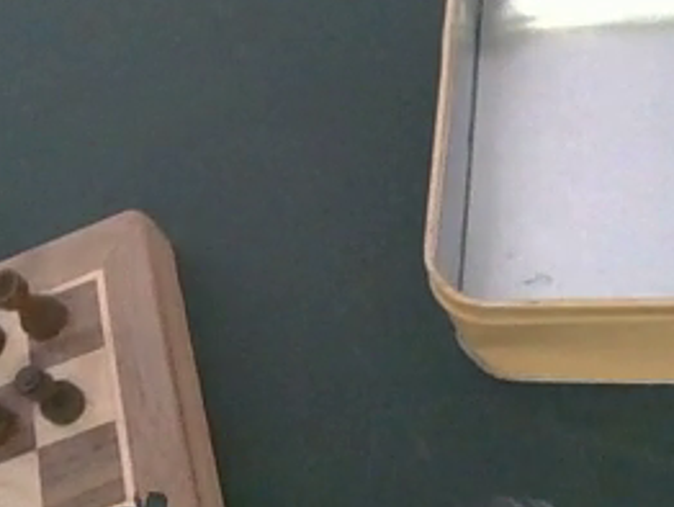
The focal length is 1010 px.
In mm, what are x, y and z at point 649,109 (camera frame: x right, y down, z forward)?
(114, -53, 370)

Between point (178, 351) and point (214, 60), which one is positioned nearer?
point (178, 351)

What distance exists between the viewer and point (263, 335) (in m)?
0.373

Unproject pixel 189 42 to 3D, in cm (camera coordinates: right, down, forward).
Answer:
(-6.8, -9.7, 45.8)

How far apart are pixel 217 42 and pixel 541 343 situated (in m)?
0.220

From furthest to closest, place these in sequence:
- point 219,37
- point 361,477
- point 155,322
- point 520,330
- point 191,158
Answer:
1. point 219,37
2. point 191,158
3. point 155,322
4. point 361,477
5. point 520,330

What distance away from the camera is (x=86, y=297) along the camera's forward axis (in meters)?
0.375

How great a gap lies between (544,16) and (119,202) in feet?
0.625

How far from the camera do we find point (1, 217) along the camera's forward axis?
0.440 metres

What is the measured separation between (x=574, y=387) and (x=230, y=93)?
0.643 ft

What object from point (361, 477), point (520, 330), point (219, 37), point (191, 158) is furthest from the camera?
point (219, 37)

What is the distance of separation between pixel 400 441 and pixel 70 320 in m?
0.129

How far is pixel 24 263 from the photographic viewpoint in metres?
0.392

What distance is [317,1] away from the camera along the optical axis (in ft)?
1.463

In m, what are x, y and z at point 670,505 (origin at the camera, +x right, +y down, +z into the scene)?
(0.099, 0.075, 0.306)

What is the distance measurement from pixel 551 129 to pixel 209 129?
144 mm

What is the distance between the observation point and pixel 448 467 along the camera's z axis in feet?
1.086

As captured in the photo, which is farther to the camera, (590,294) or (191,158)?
(191,158)

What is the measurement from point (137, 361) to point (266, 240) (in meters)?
0.072

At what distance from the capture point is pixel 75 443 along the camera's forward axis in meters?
0.346

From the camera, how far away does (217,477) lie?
352 mm

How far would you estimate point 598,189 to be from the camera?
360 millimetres

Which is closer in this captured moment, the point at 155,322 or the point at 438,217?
the point at 438,217
